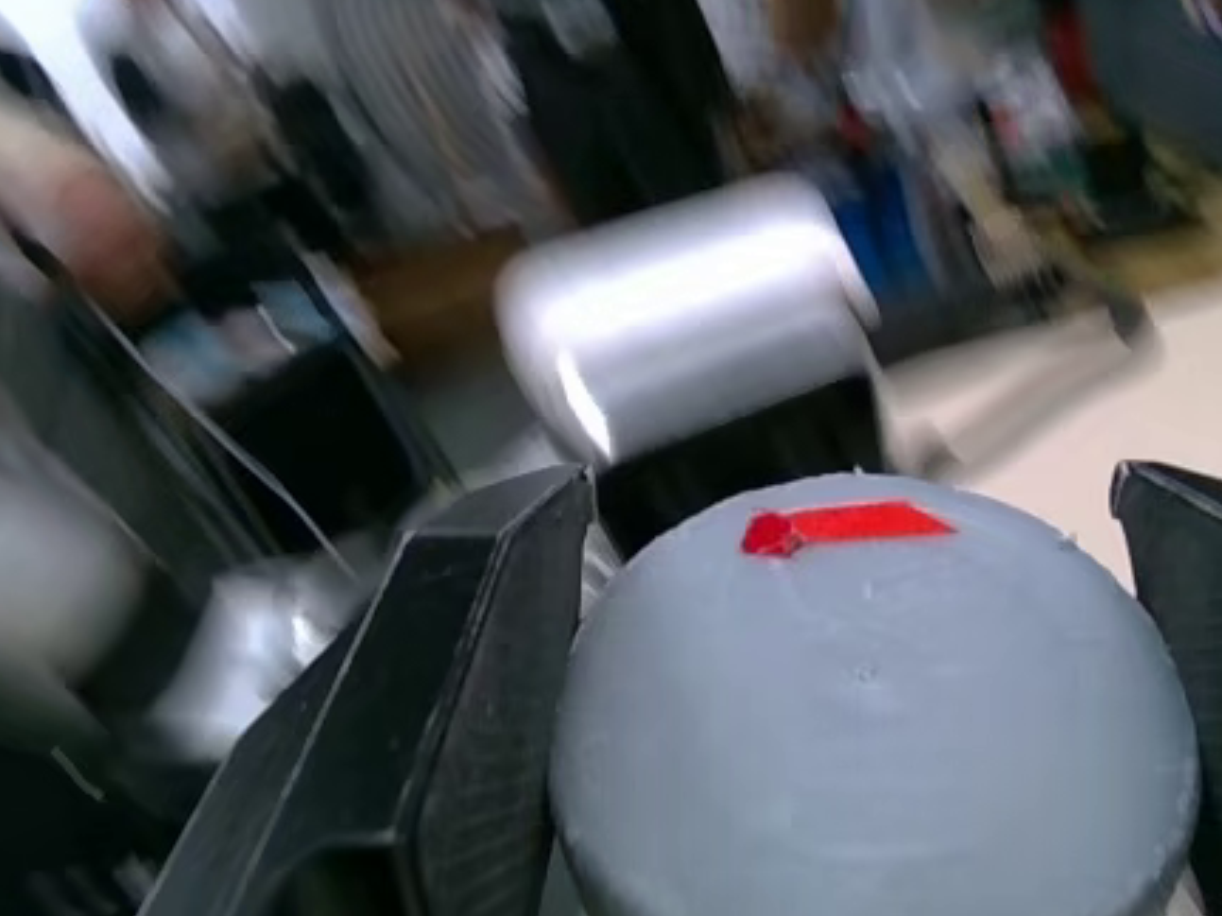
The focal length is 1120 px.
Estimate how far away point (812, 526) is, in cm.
9.4
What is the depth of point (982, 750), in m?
0.07
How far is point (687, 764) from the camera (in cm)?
7.5
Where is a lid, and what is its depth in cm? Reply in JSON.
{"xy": [880, 735], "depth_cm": 7.5}
